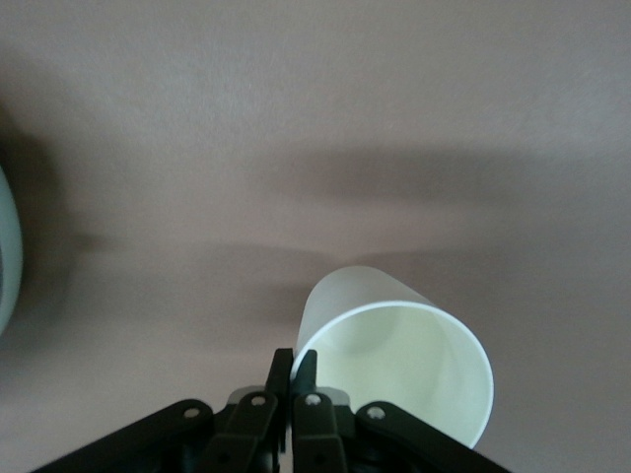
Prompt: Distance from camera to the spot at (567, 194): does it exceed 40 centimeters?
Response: Nope

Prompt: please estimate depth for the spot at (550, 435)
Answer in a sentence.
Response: The depth of the spot at (550, 435) is 28.2 centimeters.

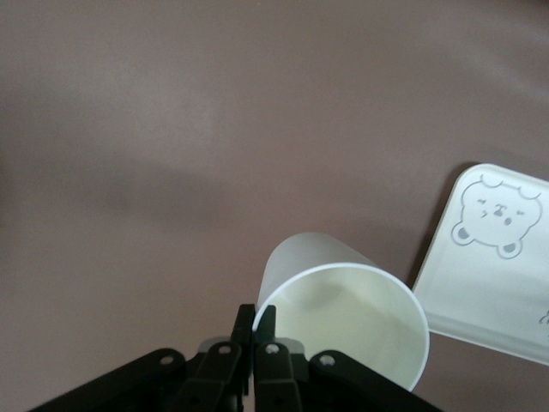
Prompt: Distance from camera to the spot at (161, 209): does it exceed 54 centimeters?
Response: Nope

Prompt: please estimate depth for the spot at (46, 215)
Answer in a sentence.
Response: The depth of the spot at (46, 215) is 42.4 centimeters.

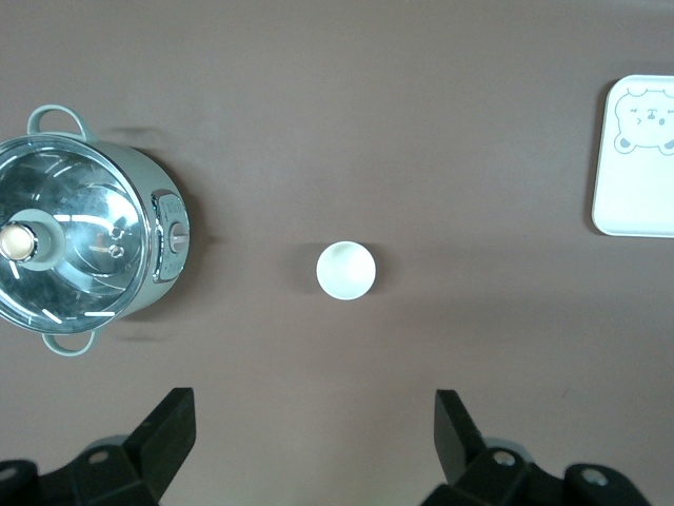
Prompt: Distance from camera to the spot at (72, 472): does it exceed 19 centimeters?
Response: Nope

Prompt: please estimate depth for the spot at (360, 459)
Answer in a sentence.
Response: The depth of the spot at (360, 459) is 66.0 centimeters.

